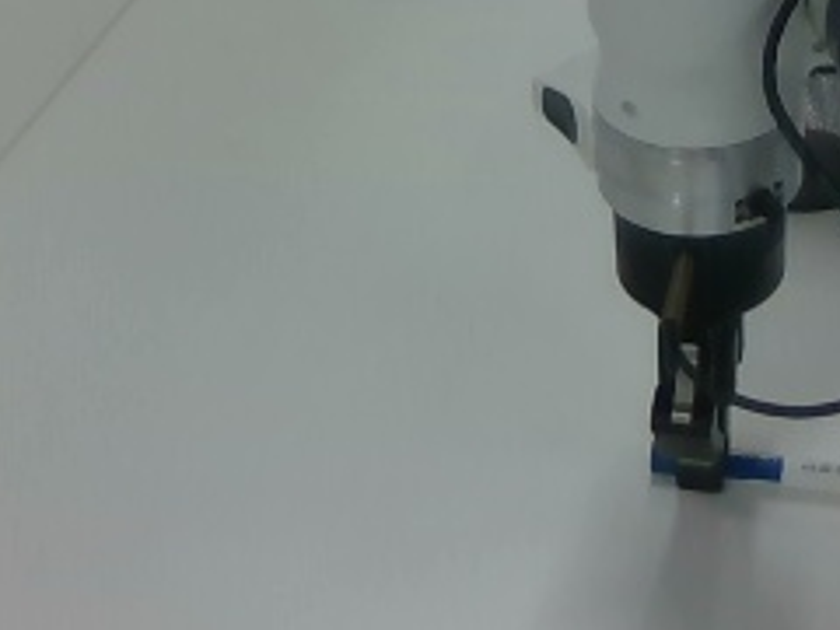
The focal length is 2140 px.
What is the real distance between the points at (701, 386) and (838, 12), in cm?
21.3
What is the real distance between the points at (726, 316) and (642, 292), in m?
0.037
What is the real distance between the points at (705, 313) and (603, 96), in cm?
11.3
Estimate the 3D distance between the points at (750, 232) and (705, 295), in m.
0.034
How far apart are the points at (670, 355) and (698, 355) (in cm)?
1.2
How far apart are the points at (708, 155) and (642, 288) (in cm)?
9.1
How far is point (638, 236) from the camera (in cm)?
91.2
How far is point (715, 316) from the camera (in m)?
0.922
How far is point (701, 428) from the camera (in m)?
0.929
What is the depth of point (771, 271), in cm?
92.3
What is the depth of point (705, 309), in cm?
92.0
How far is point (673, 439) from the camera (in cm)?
94.4
